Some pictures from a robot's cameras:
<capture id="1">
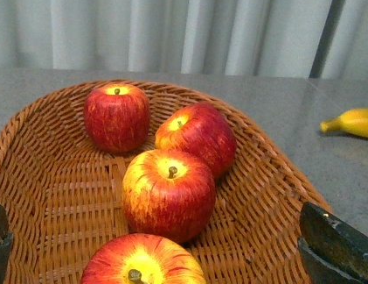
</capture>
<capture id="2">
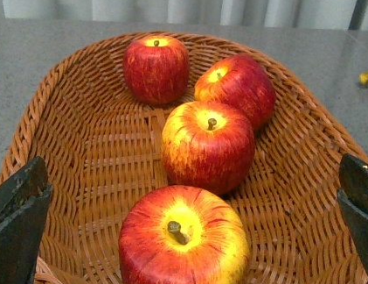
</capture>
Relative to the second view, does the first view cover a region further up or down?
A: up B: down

A

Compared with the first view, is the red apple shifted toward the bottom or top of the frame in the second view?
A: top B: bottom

A

